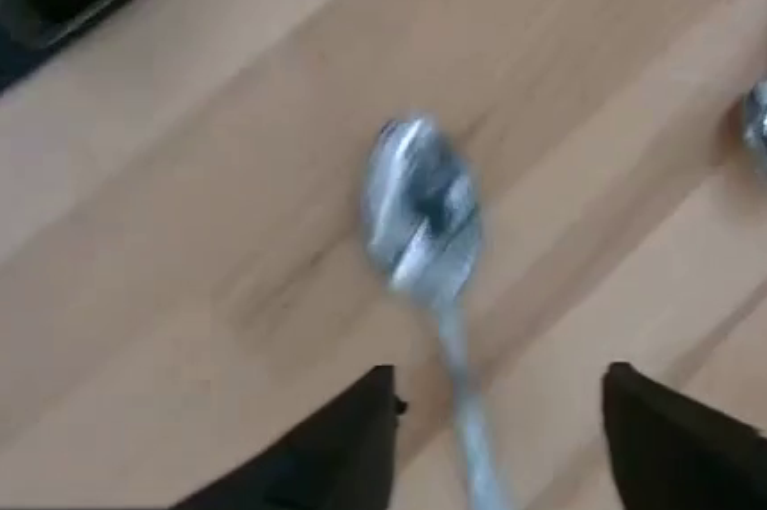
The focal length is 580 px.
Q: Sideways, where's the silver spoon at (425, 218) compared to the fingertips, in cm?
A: left 1.6cm
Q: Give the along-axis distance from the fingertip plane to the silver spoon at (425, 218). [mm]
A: 93mm
